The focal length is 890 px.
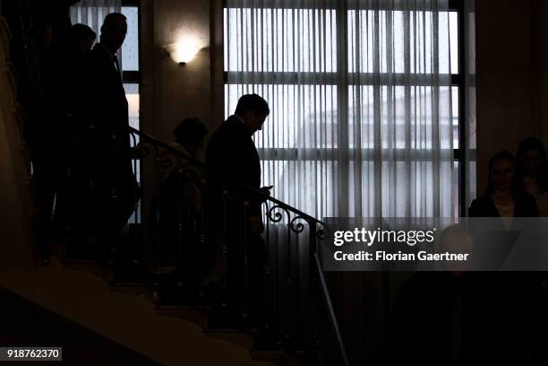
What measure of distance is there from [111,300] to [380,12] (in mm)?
5371

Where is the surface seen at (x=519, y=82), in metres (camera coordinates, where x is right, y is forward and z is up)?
(2.81, 10.19, 1.14)

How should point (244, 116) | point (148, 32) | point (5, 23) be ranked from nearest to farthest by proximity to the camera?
point (5, 23), point (244, 116), point (148, 32)

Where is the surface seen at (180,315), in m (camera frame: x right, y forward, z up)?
(-0.67, 6.35, -0.94)

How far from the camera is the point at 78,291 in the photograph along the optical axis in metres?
6.02

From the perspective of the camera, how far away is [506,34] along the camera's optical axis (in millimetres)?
10195

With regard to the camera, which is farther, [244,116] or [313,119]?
[313,119]

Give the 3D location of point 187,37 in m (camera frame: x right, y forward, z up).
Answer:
(-0.93, 9.65, 1.57)

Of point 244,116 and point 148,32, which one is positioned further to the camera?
point 148,32

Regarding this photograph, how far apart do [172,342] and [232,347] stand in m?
0.45

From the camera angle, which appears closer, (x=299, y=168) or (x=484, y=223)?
(x=484, y=223)

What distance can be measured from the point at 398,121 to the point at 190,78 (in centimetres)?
239

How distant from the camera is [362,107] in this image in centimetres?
1005

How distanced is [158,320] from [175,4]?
178 inches

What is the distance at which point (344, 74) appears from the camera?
9992 mm

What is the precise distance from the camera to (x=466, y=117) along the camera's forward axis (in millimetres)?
10266

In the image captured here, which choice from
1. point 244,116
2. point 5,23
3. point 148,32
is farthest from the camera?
point 148,32

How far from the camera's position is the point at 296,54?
32.6 feet

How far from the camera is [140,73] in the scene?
9.78m

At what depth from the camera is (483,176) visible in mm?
10000

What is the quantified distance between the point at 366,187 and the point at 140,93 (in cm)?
271

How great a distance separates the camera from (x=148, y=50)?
9.77 m

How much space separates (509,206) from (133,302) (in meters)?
2.80
